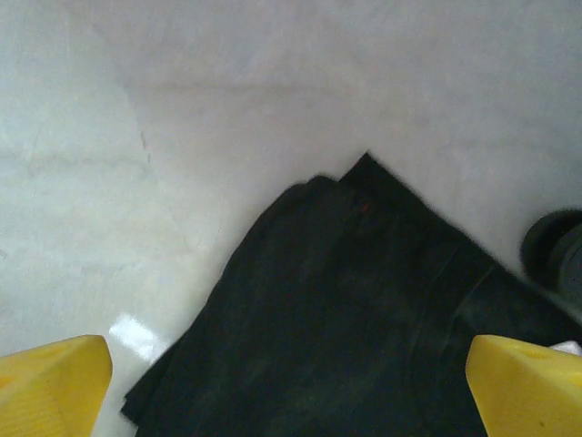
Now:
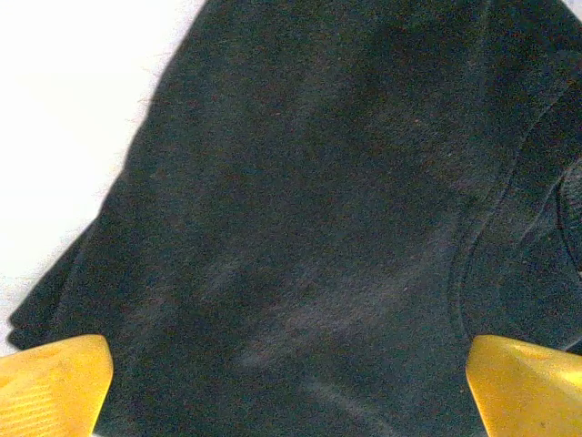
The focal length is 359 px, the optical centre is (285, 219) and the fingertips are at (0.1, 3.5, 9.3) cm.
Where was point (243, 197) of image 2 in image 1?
[270, 321]
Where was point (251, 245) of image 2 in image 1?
[274, 350]
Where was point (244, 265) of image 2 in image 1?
[269, 363]
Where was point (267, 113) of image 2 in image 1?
[285, 277]
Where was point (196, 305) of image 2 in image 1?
[240, 391]
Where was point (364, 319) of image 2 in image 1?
[346, 404]
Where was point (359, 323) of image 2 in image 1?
[343, 407]
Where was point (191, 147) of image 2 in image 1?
[243, 294]
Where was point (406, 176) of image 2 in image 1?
[363, 313]
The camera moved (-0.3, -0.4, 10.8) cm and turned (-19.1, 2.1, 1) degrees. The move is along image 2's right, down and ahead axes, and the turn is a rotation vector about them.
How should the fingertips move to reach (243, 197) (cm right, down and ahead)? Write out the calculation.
Same point in image 1: (270, 321)
Lens distortion: small
Corrected for the turn = (270, 321) rotated by (19.1, -2.1, -1) degrees = (258, 199)
Disparity in x = 258 - 243 = 15 px
Pixels from centre = 258 - 285 = -27 px
Depth = (focal length * move right - pixels from centre * move ahead) / disparity = (359 * (-0.3) - (-27) * 10.8) / 15 = (-107.7 - (-291.6)) / 15 = 183.9 / 15 = 12.3 cm
Right of the camera = (x - centre x) * depth / focal length = (243 - 285) * 12.3 / 359 = -1.4 cm
Down from the camera = (y - centre y) * depth / focal length = (197 - 219) * 12.3 / 359 = -0.8 cm
From the fingertips = (right, down, depth) - fingertips = (-1.4, -0.8, 12.3) - (0.1, 3.5, 9.3) = (-1.5, -4.3, 3.0) cm
Is that point where the fingertips would close? no
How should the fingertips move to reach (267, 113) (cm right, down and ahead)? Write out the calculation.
Same point in image 1: (285, 277)
Lens distortion: small
Corrected for the turn = (285, 277) rotated by (19.1, -2.1, -1) degrees = (272, 156)
Disparity in y = 156 - 113 = 43 px
Pixels from centre = 156 - 219 = -63 px
Depth = (focal length * move down - pixels from centre * move ahead) / disparity = (359 * (-0.4) - (-63) * 10.8) / 43 = (-143.6 - (-680.4)) / 43 = 536.8 / 43 = 12.5 cm
Right of the camera = (x - centre x) * depth / focal length = (267 - 285) * 12.5 / 359 = -0.6 cm
Down from the camera = (y - centre y) * depth / focal length = (113 - 219) * 12.5 / 359 = -3.7 cm
From the fingertips = (right, down, depth) - fingertips = (-0.6, -3.7, 12.5) - (0.1, 3.5, 9.3) = (-0.7, -7.2, 3.2) cm
Is that point where the fingertips would close? no
